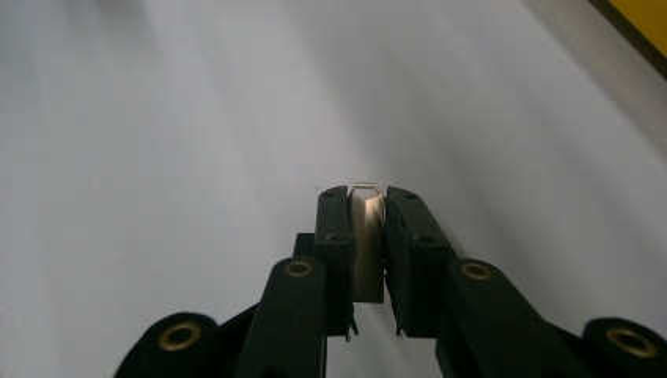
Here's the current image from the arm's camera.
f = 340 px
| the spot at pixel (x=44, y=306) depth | 12.7 centimetres |
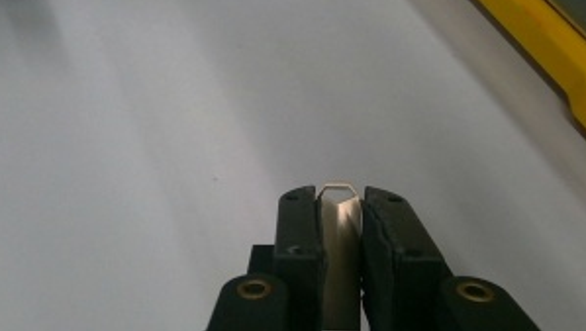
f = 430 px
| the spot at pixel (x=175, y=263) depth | 17.1 centimetres |
